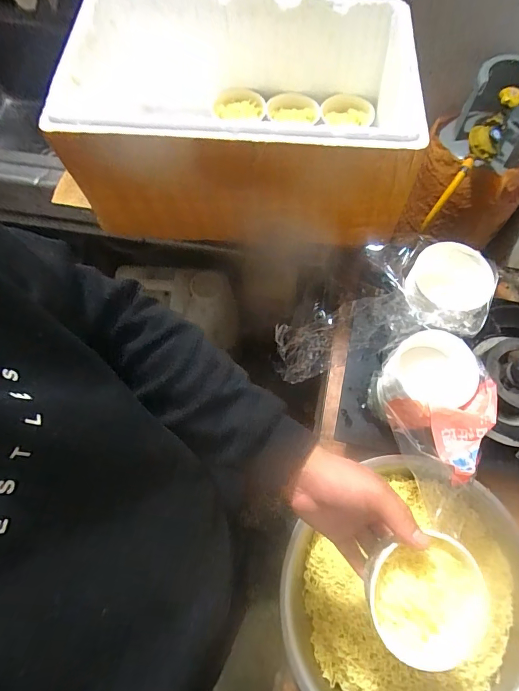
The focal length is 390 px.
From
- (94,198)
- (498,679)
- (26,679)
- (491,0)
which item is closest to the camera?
(26,679)

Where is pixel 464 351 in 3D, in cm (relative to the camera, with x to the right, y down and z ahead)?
(28.1, 0.8, 49.8)

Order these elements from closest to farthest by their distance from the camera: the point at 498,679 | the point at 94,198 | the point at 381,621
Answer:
the point at 381,621
the point at 498,679
the point at 94,198

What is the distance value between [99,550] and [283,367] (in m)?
0.38

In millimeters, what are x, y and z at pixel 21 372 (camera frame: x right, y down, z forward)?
(-139, 16, 260)

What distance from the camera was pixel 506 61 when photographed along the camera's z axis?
849mm

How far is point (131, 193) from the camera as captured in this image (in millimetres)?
654

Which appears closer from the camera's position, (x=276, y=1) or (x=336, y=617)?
(x=336, y=617)

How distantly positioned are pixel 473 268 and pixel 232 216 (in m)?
0.40

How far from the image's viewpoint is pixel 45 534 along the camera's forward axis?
24.2 centimetres

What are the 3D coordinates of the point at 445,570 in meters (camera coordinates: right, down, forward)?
(0.170, 0.204, 0.337)

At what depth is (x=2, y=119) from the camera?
4.214 ft

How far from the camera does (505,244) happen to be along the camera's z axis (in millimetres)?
1093

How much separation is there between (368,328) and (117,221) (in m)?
0.46

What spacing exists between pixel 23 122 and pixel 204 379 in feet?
4.28

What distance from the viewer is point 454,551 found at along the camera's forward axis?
1.123ft

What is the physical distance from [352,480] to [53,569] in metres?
0.23

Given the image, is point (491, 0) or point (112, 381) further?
point (491, 0)

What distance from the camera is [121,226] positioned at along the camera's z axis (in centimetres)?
71.5

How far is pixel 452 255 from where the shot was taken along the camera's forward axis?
53.0 cm

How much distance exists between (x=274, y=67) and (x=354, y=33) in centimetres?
16.7

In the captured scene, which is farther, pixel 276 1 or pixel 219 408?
pixel 276 1

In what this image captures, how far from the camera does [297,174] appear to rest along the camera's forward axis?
589mm
